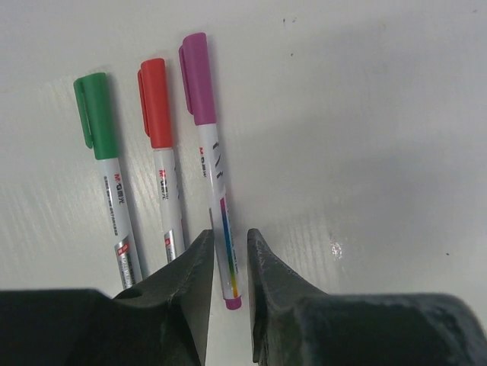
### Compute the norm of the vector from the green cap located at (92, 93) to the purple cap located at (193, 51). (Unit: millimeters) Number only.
52

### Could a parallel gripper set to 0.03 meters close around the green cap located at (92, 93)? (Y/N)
Y

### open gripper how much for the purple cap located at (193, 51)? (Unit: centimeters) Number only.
1.3

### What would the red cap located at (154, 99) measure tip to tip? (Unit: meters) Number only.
0.041

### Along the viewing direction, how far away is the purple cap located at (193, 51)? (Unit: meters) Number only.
0.138

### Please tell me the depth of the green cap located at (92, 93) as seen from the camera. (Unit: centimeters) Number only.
13.8

